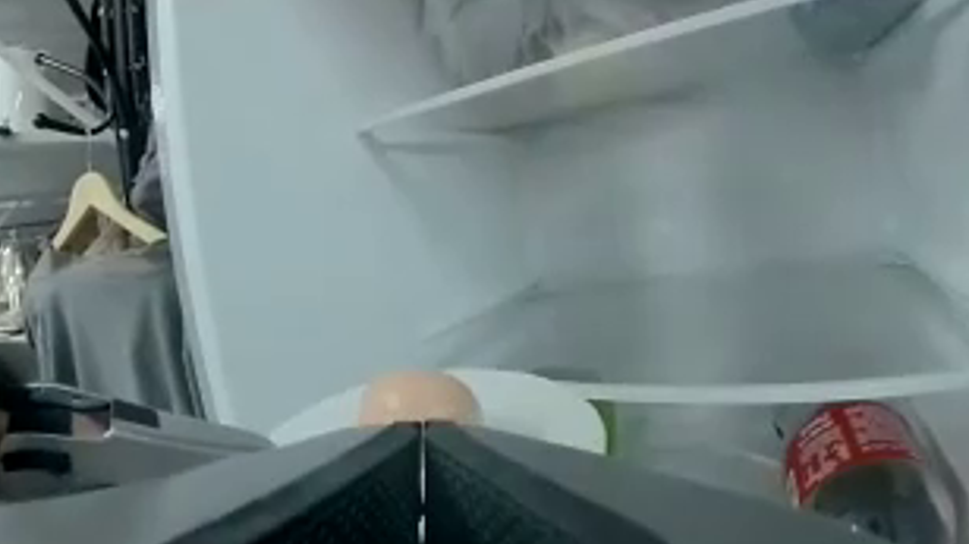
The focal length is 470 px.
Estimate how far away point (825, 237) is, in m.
0.400
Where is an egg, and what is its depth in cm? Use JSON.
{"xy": [410, 394], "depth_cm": 19.1}
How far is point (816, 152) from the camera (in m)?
0.401
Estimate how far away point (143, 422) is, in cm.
14.3
